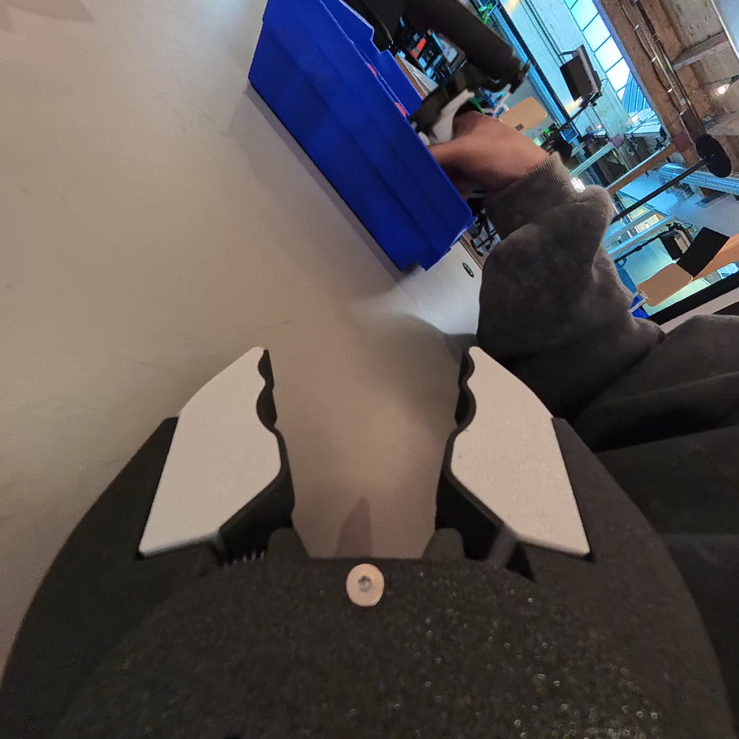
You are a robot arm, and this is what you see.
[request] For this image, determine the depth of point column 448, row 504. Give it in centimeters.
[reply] 7.3 cm
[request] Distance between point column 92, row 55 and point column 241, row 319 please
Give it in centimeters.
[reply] 21.0 cm
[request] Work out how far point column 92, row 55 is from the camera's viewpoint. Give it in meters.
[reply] 0.209 m
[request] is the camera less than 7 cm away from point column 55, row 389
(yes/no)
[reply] No
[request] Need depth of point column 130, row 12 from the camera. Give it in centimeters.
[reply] 25.5 cm
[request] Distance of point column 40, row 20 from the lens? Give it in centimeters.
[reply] 19.3 cm
